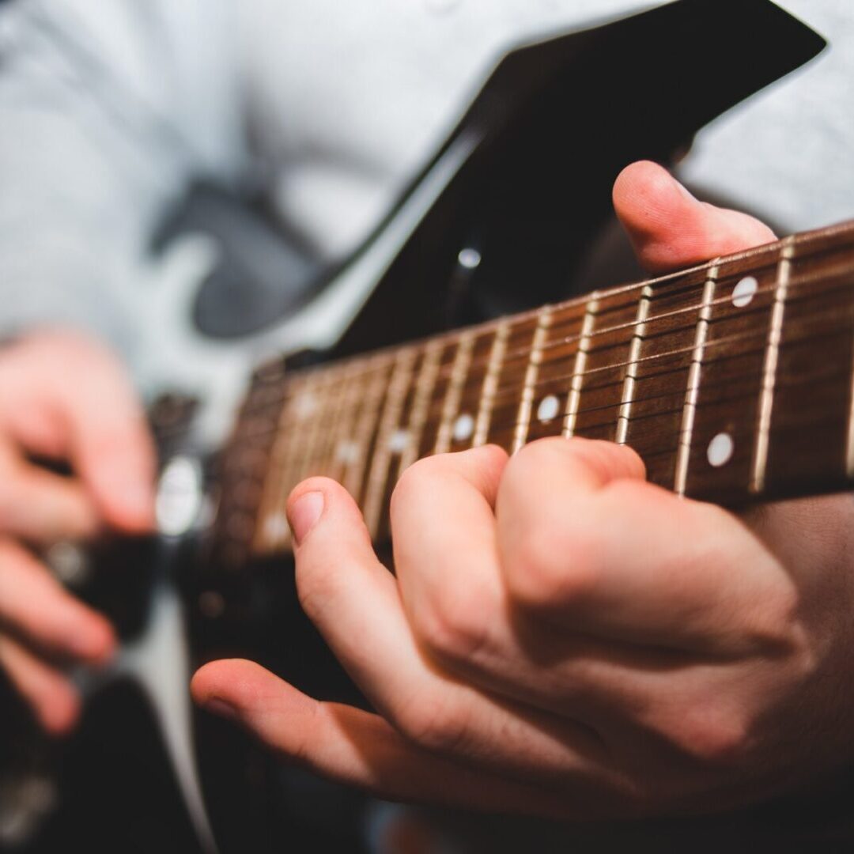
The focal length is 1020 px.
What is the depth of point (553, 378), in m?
0.242
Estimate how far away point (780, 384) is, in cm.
19.3
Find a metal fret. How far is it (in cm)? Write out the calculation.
Position in the image: (770, 365)
Edges: (755, 491), (791, 237)
Size in pixels = sqrt((791 - 755)^2 + (491 - 237)^2) = 257 px
Physical size ≈ 4.9 cm
Distance from the camera = focal length * physical size / size in pixels = 1020 * 4.9 / 257 = 19.4 cm
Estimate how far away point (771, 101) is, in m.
0.260
